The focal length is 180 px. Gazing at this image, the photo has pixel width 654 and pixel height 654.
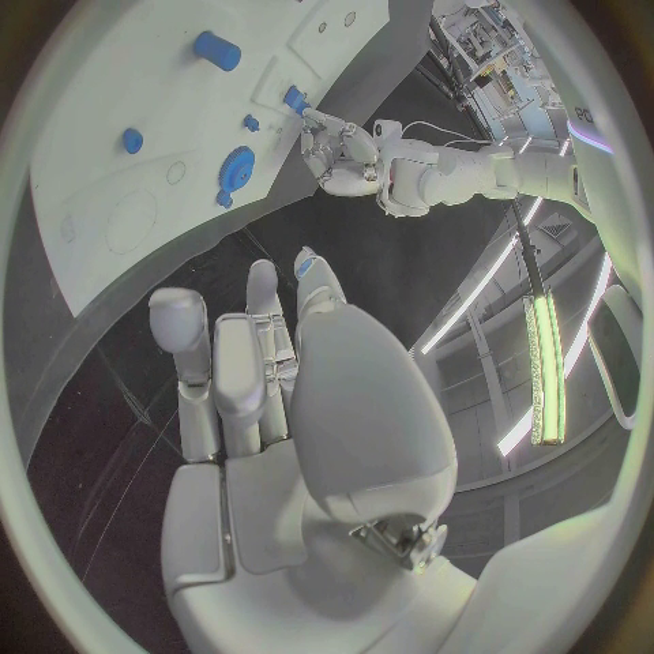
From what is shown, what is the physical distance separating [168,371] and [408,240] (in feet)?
4.439

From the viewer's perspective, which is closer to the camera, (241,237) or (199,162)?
(199,162)

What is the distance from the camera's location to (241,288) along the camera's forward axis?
85.5 centimetres

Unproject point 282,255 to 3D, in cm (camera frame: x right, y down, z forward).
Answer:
(-22.9, -34.4, 106.3)

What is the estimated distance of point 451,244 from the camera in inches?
40.30

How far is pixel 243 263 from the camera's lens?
887 mm

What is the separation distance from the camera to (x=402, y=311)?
1172mm

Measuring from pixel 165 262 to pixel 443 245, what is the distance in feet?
4.539

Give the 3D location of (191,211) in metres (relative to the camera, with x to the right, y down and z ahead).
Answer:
(-0.179, -0.127, 0.198)

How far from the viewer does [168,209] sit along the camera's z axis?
0.154 metres

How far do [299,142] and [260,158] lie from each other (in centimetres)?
11.2

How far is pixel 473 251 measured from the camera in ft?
3.390

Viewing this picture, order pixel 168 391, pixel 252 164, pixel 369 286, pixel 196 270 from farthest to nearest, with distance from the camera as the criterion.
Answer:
pixel 369 286 → pixel 196 270 → pixel 168 391 → pixel 252 164

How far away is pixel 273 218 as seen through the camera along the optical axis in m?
0.984

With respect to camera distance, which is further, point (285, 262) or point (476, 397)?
point (476, 397)

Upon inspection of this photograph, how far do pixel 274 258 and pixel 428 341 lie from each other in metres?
2.077

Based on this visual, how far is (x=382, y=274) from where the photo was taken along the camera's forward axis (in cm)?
109.8
